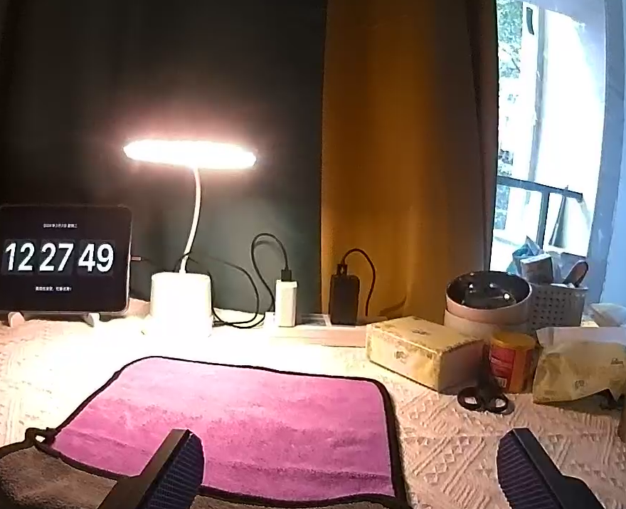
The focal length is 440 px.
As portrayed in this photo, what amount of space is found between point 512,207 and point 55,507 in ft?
8.458

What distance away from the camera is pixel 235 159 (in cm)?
51.8

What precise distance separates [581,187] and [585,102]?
51.0 cm

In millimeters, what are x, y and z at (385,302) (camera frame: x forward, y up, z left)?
(679, -75, -114)

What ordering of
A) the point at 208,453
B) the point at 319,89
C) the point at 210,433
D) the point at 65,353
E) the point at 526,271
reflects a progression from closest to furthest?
the point at 208,453 < the point at 210,433 < the point at 65,353 < the point at 526,271 < the point at 319,89

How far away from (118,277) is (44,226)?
162mm

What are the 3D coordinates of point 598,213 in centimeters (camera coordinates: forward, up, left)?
(205.3, 27.3, -156.0)

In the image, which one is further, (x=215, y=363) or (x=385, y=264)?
(x=385, y=264)

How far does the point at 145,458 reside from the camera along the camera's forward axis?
1.003ft

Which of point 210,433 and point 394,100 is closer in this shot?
point 210,433

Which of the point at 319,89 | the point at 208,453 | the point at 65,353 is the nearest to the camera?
the point at 208,453

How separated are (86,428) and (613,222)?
8.357ft

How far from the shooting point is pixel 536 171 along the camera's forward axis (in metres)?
2.361

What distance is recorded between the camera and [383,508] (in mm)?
241

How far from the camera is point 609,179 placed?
200.1 centimetres

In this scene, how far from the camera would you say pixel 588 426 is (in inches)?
14.72

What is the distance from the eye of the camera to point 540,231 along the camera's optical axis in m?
2.351

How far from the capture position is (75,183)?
67.5cm

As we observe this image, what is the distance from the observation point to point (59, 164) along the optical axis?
667mm

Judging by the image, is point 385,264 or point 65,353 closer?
point 65,353

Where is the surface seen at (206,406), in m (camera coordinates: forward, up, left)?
(0.404, -0.145, 0.107)

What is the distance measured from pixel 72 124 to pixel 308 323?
529 mm

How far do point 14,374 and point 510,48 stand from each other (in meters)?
2.711
